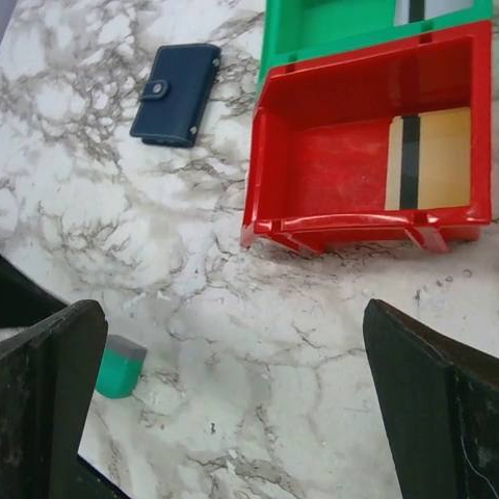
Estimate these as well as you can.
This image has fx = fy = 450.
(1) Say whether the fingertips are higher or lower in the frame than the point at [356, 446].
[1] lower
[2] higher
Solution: [2] higher
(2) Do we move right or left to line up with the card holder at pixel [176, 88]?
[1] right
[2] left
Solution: [2] left
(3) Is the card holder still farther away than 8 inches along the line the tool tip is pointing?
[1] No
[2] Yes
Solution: [2] Yes
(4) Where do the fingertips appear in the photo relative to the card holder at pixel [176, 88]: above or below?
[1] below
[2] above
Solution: [1] below
